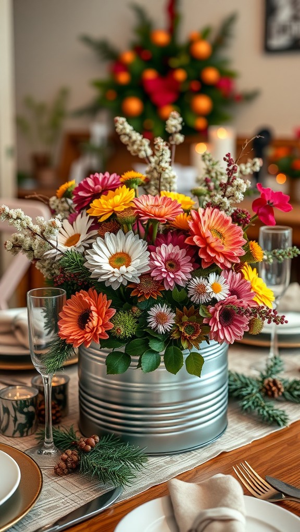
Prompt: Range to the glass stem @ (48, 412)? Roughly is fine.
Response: Looks like 110 centimetres.

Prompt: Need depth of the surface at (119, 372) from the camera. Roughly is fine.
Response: Its depth is about 105 centimetres.

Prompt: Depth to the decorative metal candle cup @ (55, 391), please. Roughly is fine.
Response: Roughly 120 centimetres.

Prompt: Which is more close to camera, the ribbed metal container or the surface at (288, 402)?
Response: Looks like the ribbed metal container.

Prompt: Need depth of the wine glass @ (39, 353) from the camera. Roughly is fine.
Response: Maybe 106 centimetres.

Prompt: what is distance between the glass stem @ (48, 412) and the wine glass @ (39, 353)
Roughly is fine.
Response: Best guess: 9 centimetres.

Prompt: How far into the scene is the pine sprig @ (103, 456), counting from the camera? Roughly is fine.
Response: Maybe 106 centimetres.

